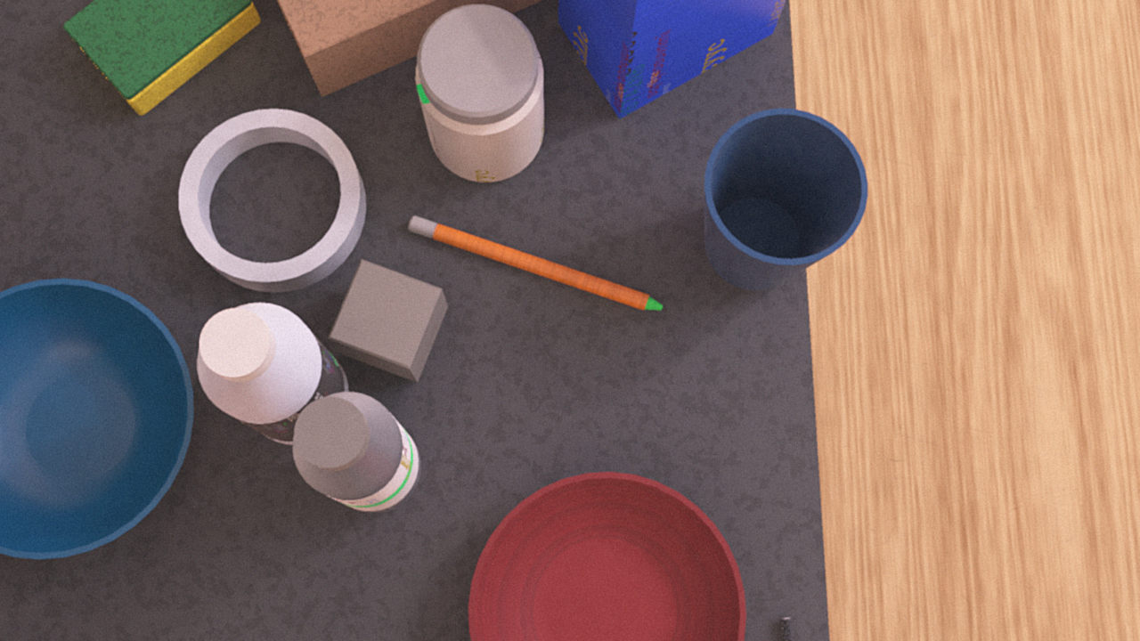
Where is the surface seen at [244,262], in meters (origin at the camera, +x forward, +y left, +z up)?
(0.693, 0.171, 0.031)

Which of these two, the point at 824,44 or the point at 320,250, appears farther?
the point at 824,44

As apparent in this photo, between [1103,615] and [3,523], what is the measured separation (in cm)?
115.7

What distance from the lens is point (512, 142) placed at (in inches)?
26.53

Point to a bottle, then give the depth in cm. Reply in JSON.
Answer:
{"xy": [265, 368], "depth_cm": 57.0}

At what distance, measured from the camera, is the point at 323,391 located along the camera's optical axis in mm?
635

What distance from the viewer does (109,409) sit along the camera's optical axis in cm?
69.6

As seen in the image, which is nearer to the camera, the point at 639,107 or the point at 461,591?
the point at 461,591

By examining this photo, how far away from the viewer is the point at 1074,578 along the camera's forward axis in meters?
1.42

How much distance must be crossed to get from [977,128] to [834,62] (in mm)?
181

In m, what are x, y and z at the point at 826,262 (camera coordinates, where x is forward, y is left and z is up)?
(1.486, -0.290, 0.066)

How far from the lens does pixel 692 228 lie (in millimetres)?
726

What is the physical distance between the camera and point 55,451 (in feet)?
2.27

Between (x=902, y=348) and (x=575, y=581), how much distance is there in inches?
34.39

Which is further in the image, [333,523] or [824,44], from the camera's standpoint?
[824,44]

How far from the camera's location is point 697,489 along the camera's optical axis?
0.70 m

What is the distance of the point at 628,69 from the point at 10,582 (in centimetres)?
41.3

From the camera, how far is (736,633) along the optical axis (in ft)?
2.13
